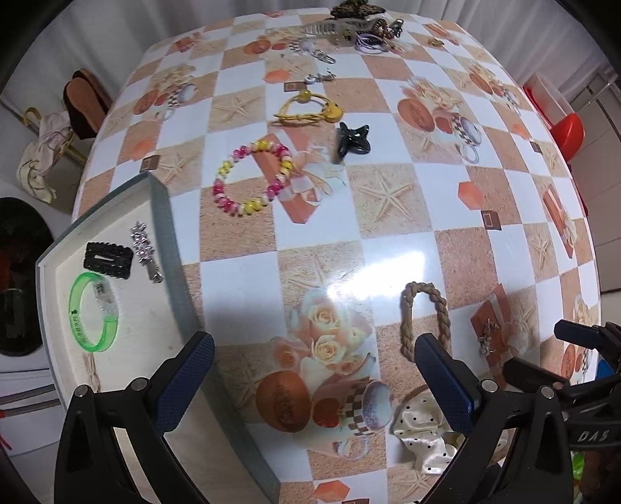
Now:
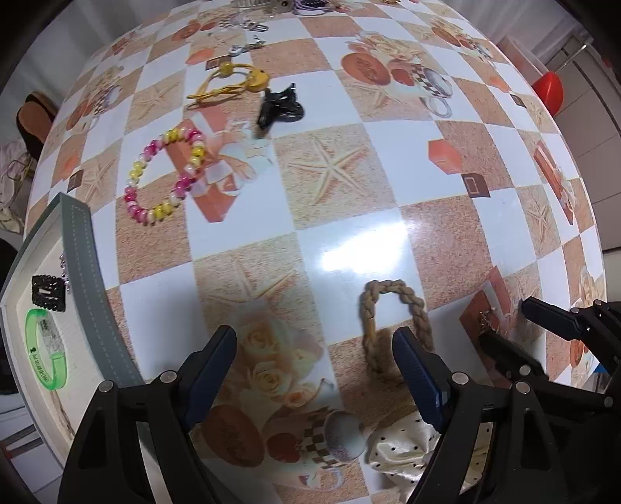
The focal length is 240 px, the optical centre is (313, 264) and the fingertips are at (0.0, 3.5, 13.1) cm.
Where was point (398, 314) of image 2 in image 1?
[427, 309]
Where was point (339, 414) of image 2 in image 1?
[376, 384]
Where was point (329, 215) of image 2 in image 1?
[385, 231]
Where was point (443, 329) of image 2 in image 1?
[458, 325]
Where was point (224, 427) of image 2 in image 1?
[279, 391]
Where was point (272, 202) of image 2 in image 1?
[345, 215]
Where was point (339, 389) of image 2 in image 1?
[379, 363]
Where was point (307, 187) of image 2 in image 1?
[371, 208]
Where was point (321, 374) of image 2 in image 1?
[368, 349]
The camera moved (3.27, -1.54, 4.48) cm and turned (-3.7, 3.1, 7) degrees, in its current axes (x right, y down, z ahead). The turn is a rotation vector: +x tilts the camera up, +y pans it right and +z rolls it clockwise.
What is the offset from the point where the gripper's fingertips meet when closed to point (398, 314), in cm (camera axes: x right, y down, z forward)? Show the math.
Same point in image 1: (427, 309)
Lens distortion: small
Without the rotation = (427, 309) rotated by (3.7, -3.1, -7) degrees = (414, 279)
Parallax in y = 279 - 314 = -35 px
Pixels from centre = 279 - 264 = 15 px
Depth = (focal length * move down - pixels from centre * move ahead) / parallax = (240 * (-1.54) - 15 * 4.48) / (-35) = (-369.6 - 67.2) / (-35) = -436.8 / (-35) = 12.5 cm
Right of the camera ~ 4.7 cm
Down from the camera ~ 2.8 cm
From the fingertips = (right, down, depth) - fingertips = (4.7, 2.8, 12.5) - (0.0, 3.5, 13.1) = (4.7, -0.7, -0.6) cm
Between the fingers? maybe
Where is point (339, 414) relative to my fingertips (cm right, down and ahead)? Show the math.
Same point in image 1: (376, 384)
Lens distortion: too large to triangulate
Depth by eye ~ 12.1 cm
Right of the camera ~ 1.5 cm
Down from the camera ~ 8.8 cm
From the fingertips = (right, down, depth) - fingertips = (1.5, 8.8, 12.1) - (0.0, 3.5, 13.1) = (1.5, 5.3, -1.0) cm
Between the fingers? no
